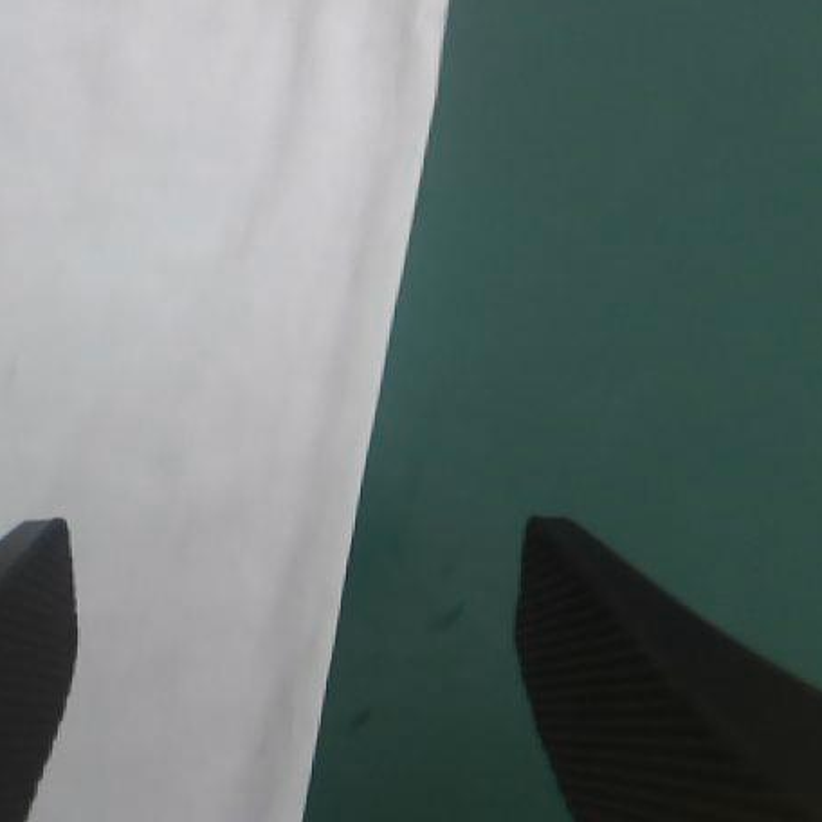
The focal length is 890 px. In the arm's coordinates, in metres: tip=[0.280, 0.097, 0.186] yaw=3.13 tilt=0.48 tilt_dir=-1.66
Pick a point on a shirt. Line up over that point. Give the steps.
Shirt: pixel (29, 226)
Going straight down, the gripper lands at: (265, 519)
Offset right in the picture ≈ -0.063 m
Offset up in the picture ≈ 0.073 m
Picture right, in the arm's axes = (cos(yaw), sin(yaw)) = (cos(3.13), sin(3.13)) = (-1.000, 0.012)
Picture up, in the arm's axes = (-sin(yaw), cos(yaw)) = (-0.012, -1.000)
Move = offset right × picture right + offset up × picture up = -0.063 × (-1.000, 0.012) + 0.073 × (-0.012, -1.000) = (0.062, -0.074) m
New position = tip + move = (0.280, 0.097) + (0.062, -0.074) = (0.342, 0.023) m
Length of the move = √(0.062² + (-0.074)²) = 0.097 m
Lined up before the move (within 0.02 m)? 0.097 ≥ 0.02, so no
